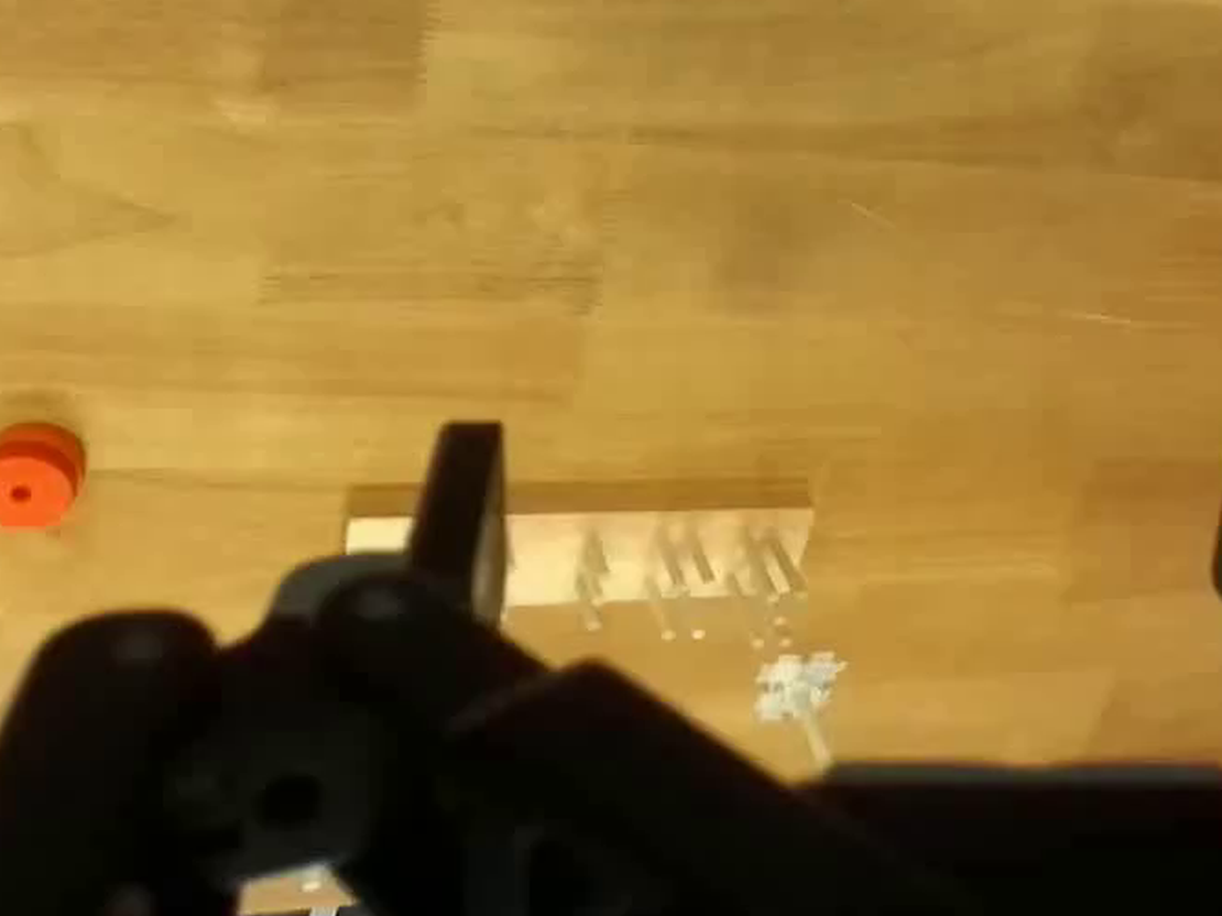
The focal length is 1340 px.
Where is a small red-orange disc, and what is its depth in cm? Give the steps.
Pixel: (28, 468)
Edges: (26, 424), (26, 528)
Size in the image = 528 − 424 = 104 px
Real size ≈ 4.0 cm
Depth = focal length × real size / size in the image = 1340 × 4.0 / 104 = 51.5 cm
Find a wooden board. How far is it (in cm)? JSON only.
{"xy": [248, 61], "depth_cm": 45.6}
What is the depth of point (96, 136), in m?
0.457
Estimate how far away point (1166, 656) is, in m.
0.771
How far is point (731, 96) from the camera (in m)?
0.509
